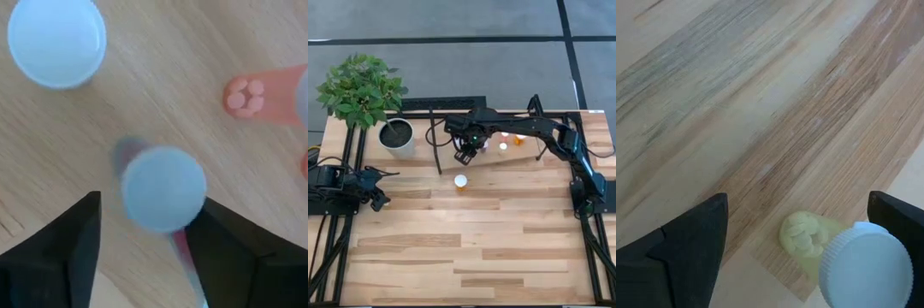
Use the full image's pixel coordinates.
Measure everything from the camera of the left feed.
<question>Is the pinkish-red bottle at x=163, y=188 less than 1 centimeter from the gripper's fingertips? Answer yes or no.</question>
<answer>No</answer>
